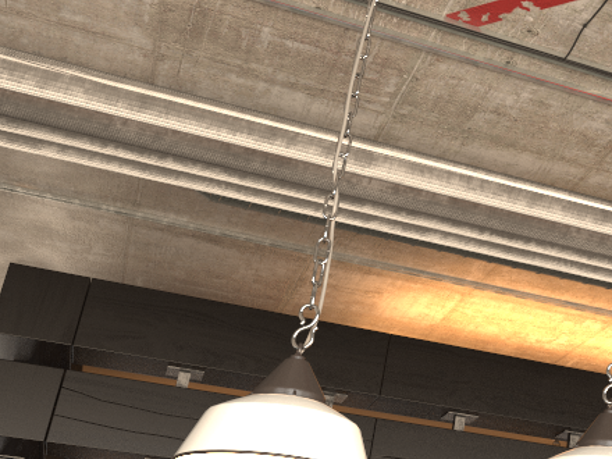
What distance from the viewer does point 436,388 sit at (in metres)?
5.36

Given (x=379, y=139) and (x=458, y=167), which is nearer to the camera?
(x=458, y=167)

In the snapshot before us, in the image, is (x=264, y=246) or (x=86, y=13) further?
(x=264, y=246)

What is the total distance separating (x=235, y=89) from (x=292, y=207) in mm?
460

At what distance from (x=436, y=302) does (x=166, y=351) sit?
4.58ft

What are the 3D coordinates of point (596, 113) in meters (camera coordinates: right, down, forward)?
(0.95, -0.40, 3.92)

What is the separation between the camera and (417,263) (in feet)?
18.2

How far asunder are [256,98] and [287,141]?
646mm

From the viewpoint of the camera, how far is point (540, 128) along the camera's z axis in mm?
4108

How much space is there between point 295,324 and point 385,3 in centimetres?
212

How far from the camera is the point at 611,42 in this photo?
11.5ft

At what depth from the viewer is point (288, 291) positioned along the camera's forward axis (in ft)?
20.4

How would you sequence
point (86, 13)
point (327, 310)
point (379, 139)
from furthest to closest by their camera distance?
point (327, 310), point (379, 139), point (86, 13)

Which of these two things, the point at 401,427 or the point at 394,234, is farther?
the point at 401,427

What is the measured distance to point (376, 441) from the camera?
524 centimetres

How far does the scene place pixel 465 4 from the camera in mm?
3503

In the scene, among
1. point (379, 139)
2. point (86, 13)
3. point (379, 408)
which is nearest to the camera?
point (86, 13)

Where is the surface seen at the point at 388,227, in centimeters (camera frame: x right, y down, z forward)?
(28, -1, 422)

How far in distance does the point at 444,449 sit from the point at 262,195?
171 cm

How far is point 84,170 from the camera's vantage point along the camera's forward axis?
5215 millimetres

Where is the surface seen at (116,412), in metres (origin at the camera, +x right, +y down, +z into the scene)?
(-0.70, 0.73, 5.14)

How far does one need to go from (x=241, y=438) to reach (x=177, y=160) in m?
1.93

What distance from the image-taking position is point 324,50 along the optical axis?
3.93 m
